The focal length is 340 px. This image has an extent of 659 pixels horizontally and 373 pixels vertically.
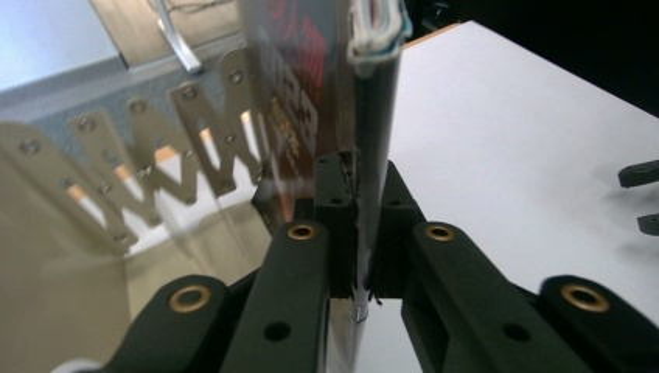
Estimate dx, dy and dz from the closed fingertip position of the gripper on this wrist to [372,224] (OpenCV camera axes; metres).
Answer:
(0.000, 0.003, -0.030)

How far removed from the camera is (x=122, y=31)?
172.0 centimetres

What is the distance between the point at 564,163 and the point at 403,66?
256 millimetres

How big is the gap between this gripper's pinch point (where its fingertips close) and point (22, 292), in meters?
0.206

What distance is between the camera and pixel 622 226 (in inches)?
13.69

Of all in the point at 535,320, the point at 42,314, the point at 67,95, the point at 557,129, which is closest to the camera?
the point at 535,320

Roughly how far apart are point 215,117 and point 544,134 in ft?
1.309

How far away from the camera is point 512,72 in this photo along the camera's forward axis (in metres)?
0.504

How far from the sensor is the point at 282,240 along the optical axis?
2.94 inches

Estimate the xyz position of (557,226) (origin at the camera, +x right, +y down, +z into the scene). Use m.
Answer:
(0.238, 0.042, 0.347)

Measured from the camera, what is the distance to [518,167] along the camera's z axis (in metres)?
0.393

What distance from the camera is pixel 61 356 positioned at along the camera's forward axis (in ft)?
0.652

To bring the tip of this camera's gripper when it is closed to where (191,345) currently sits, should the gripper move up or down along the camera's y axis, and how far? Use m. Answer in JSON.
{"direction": "down", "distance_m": 0.017}

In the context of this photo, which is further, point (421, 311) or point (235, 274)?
point (235, 274)

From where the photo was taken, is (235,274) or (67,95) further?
(67,95)

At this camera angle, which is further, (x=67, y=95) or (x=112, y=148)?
(x=67, y=95)

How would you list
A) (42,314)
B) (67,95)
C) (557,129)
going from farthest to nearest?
(67,95), (557,129), (42,314)

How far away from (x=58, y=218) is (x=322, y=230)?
9.97 inches

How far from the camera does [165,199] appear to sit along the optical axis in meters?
0.354

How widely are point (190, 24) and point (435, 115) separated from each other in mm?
1783

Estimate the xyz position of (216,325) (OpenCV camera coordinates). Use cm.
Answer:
(-1.9, 2.4, 5.7)

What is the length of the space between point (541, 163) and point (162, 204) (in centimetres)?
42.4

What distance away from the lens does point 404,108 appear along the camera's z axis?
453mm

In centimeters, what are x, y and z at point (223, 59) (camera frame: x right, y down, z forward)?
(-7.5, -9.0, 24.0)

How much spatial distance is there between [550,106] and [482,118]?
0.349ft

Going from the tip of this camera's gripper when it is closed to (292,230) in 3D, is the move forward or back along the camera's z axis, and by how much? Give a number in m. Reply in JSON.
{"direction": "back", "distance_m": 0.034}

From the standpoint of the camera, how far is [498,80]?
1.614 ft
